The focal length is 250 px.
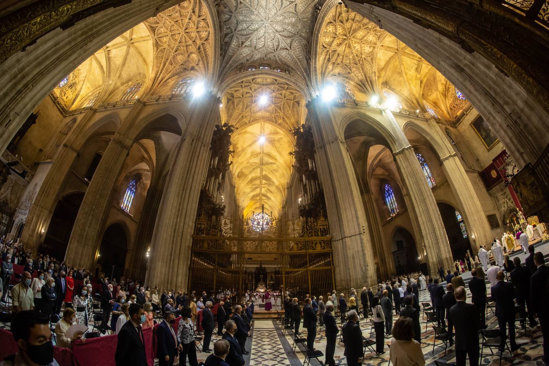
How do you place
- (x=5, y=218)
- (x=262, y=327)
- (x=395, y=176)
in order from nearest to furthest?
(x=262, y=327) → (x=5, y=218) → (x=395, y=176)

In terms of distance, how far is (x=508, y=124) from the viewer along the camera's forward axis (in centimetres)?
560

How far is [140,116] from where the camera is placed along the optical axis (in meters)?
15.9

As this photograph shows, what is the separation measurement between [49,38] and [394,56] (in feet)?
64.1

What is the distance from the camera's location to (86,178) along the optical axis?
17625mm

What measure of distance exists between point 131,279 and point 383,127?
19.4 meters

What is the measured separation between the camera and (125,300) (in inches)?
318

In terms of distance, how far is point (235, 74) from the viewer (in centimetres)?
1872

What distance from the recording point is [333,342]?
4402 millimetres

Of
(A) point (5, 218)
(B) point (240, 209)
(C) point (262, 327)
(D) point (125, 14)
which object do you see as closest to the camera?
(D) point (125, 14)

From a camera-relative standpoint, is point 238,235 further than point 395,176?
No

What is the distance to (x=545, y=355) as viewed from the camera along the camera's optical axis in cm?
286

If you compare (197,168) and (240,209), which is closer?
(197,168)

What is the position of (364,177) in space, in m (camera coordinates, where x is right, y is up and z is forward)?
(7.46, 0.42, 20.80)

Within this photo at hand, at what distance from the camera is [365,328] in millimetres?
7371

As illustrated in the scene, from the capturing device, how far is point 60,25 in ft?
18.1

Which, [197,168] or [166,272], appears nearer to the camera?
[166,272]

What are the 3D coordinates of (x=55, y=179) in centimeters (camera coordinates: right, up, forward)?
(-1184, 21, 1362)

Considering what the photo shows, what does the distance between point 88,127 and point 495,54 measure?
1874 cm

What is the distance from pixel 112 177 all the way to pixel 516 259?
16183 mm

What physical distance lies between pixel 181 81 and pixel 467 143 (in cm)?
2106

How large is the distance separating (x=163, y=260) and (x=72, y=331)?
8670 mm

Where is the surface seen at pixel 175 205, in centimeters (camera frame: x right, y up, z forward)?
(-482, -110, 1230)
